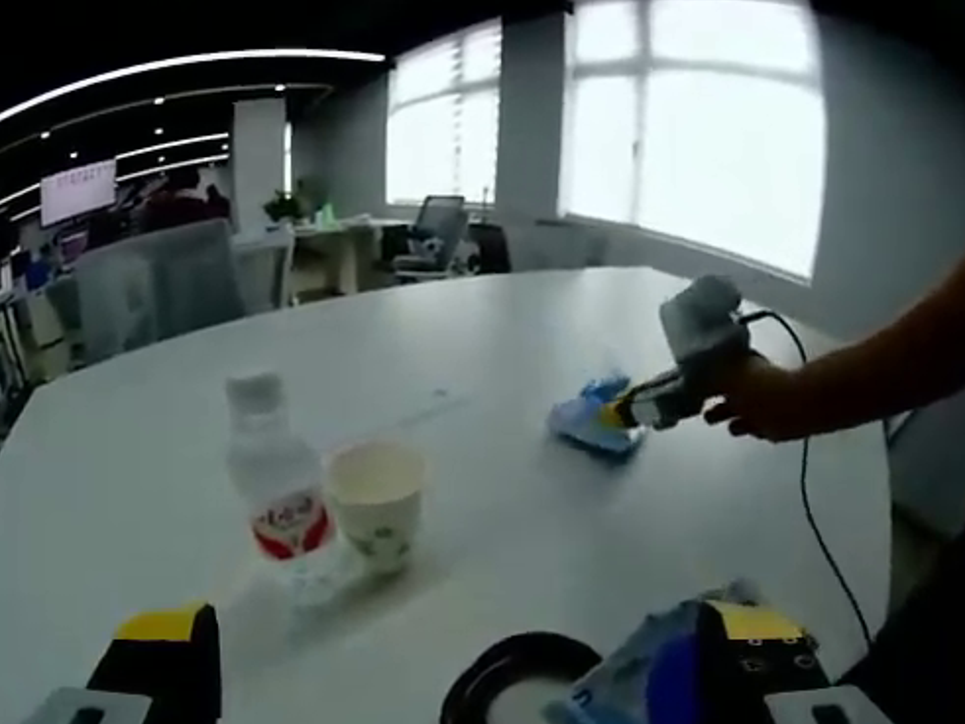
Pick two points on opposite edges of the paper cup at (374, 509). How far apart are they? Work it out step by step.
Actual size ≈ 9.7 cm
Opposite edges: (374, 441), (374, 569)
Size in the image = 569 − 441 = 128 px
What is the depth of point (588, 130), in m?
2.33
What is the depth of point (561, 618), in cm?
26.8
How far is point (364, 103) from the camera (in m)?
3.88
